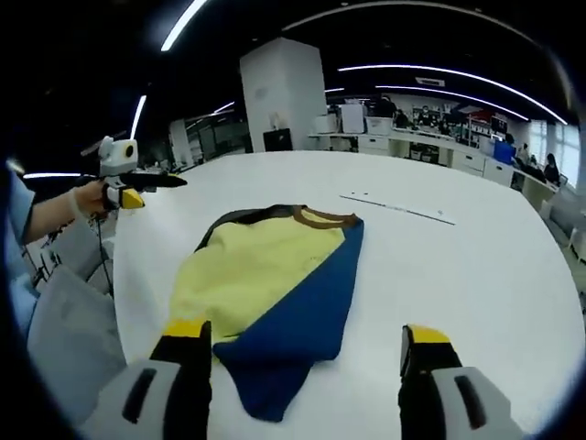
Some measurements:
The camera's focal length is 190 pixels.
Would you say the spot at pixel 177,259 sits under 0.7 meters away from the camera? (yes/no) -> Yes.
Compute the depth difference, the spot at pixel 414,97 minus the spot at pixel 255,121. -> Approx. 0.943 meters.
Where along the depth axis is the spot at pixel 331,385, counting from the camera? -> Approx. 0.139 meters.
